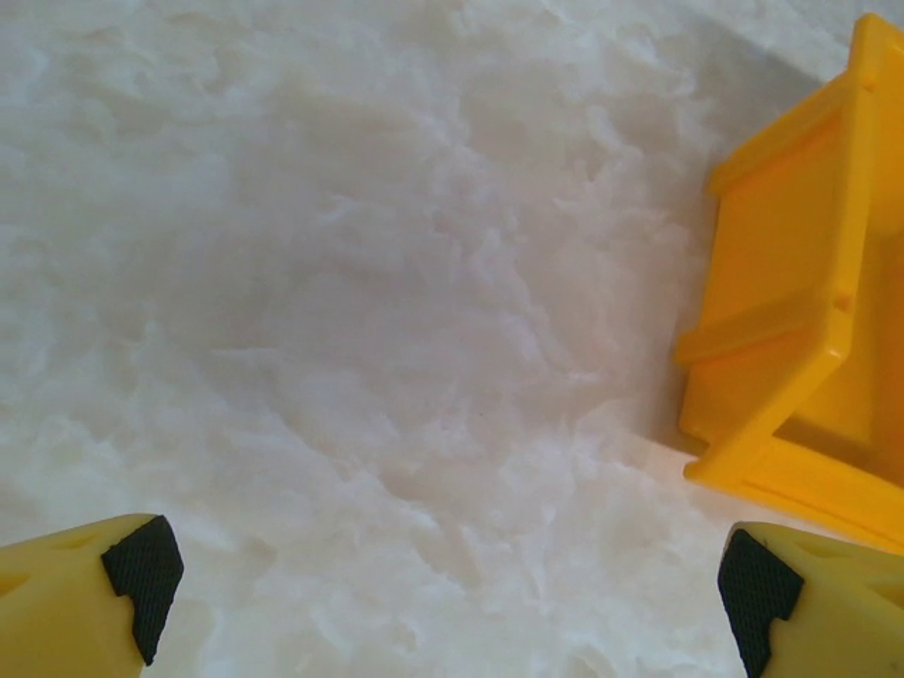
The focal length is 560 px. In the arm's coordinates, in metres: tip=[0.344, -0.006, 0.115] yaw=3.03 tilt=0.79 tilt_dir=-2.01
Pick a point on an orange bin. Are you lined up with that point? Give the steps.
Orange bin: pixel (793, 356)
Where the gripper would land if lowered straight down: (352, 526)
Gap right in the picture ≈ 0.132 m
Gap up in the picture ≈ 0.054 m
Picture right, in the arm's axes = (cos(yaw), sin(yaw)) = (cos(3.03), sin(3.03)) = (-0.994, 0.111)
Picture up, in the arm's axes = (-sin(yaw), cos(yaw)) = (-0.111, -0.994)
Move = gap right × picture right + gap up × picture up = 0.132 × (-0.994, 0.111) + 0.054 × (-0.111, -0.994) = (-0.137, -0.039) m
Target = tip + move = (0.344, -0.006) + (-0.137, -0.039) = (0.207, -0.045) m
Distance to move = √((-0.137)² + (-0.039)²) = 0.142 m
Lined up (within 0.02 m)? 0.142 ≥ 0.02, so no
